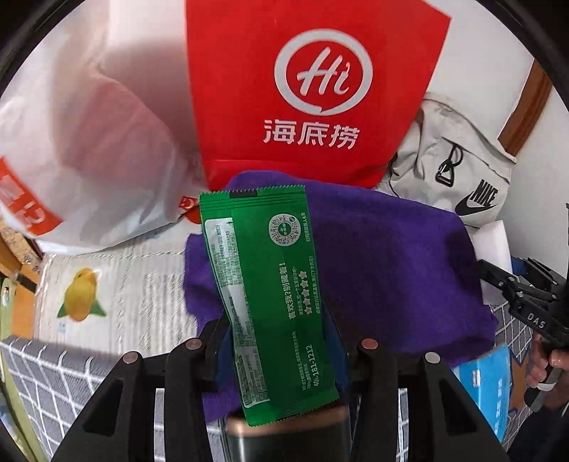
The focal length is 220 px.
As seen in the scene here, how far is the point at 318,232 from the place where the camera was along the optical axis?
0.238 meters

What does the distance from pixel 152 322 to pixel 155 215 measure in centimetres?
10.5

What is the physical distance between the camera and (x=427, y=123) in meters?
0.205

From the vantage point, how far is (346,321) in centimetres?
9.4

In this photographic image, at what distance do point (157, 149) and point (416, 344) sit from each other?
0.324 metres

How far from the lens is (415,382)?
61 mm

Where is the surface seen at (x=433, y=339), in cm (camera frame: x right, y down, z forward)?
(17.1, 10.4, 18.5)

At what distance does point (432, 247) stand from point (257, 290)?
0.269 m

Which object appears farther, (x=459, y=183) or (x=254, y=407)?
(x=459, y=183)

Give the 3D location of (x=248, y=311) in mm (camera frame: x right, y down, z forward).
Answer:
(-14, 29, 94)

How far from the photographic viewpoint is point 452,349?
0.175 m

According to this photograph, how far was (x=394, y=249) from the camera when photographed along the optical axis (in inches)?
9.43

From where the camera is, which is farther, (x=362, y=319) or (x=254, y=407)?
(x=362, y=319)

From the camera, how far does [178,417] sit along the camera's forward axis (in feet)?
0.139

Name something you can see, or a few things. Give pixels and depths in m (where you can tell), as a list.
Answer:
- white sponge (494,242)
- lemon-print pack (107,295): 0.173 m
- green foil packet (269,295): 0.098 m
- blue box (487,387)
- white plastic bag (89,149)
- purple plush cloth (391,270): 0.225 m

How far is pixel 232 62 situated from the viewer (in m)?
0.123

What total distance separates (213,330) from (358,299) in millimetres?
158

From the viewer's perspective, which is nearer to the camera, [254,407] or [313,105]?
[254,407]
